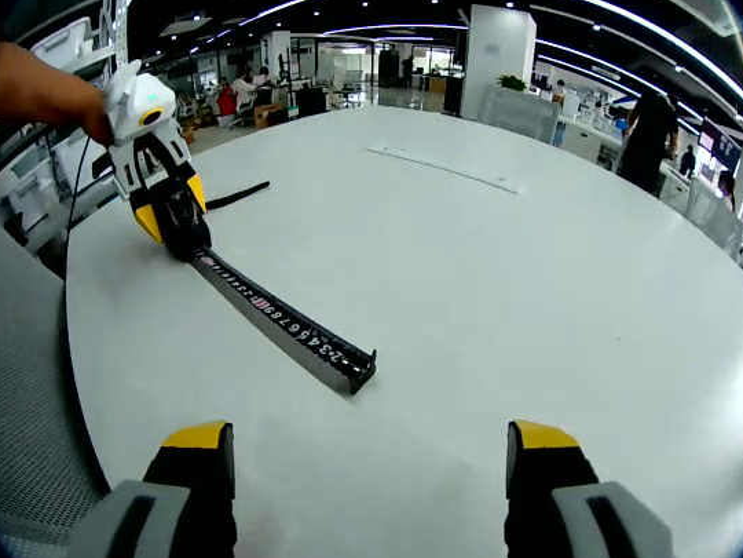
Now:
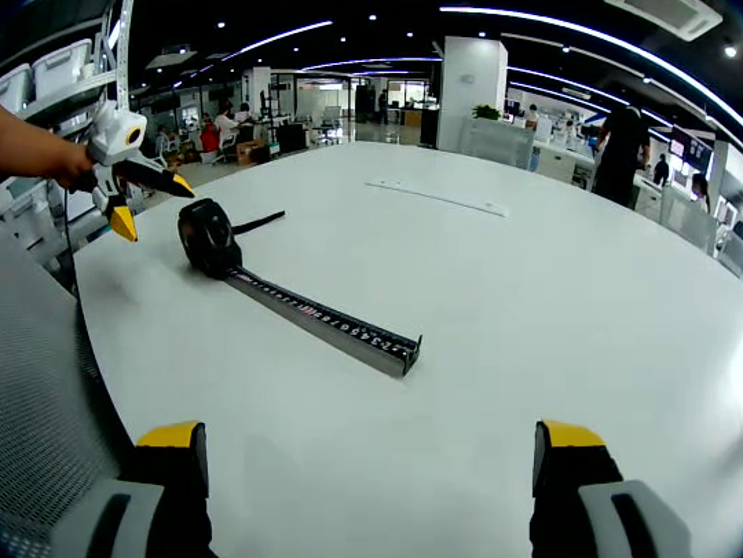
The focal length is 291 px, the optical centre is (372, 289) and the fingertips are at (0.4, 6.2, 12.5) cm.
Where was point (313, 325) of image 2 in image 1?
[263, 323]
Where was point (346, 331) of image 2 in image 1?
[294, 333]
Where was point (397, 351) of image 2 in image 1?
[347, 365]
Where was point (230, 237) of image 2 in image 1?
[197, 216]
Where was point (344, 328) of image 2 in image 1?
[293, 329]
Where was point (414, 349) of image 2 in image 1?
[368, 364]
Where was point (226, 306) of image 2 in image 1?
[189, 294]
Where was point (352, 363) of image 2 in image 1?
[300, 372]
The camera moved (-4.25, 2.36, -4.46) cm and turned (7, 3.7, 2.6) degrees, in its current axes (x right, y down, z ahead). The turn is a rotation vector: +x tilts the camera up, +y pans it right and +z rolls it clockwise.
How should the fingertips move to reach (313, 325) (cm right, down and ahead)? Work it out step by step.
Same point in image 1: (263, 323)
Lens distortion: small
Corrected for the turn = (263, 323) rotated by (-7, -3.7, -2.6) degrees = (241, 367)
Disparity in x = 241 - 313 = -72 px
Pixels from centre = 241 - 372 = -131 px
Depth = (focal length × move right - pixels from centre × move ahead) / disparity = (291 × (-4.25) - (-131) × (-4.46)) / (-72) = (-1236.75 - 584.26) / (-72) = -1821.01 / (-72) = 25.3 cm
Right of the camera ≈ -5.3 cm
Down from the camera ≈ 3.2 cm
Offset = (right, down, depth) - fingertips = (-5.3, 3.2, 25.3) - (0.4, 6.2, 12.5) = (-5.7, -3.0, 12.8) cm
Between the fingers? no
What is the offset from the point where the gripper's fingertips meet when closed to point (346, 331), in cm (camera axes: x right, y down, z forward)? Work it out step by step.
Same point in image 1: (294, 333)
Lens distortion: small
Corrected for the turn = (294, 333) rotated by (-7, -3.7, -2.6) degrees = (274, 376)
Disparity in x = 274 - 346 = -72 px
Pixels from centre = 274 - 372 = -98 px
Depth = (focal length × move right - pixels from centre × move ahead) / disparity = (291 × (-4.25) - (-98) × (-4.46)) / (-72) = (-1236.75 - 437.08) / (-72) = -1673.83 / (-72) = 23.2 cm
Right of the camera = (x - centre x) × depth / focal length = (346 - 372) × 23.2 / 291 = -2.1 cm
Down from the camera = (y - centre y) × depth / focal length = (331 - 289) × 23.2 / 291 = 3.3 cm
Offset = (right, down, depth) - fingertips = (-2.1, 3.3, 23.2) - (0.4, 6.2, 12.5) = (-2.5, -2.9, 10.7) cm
Between the fingers? no
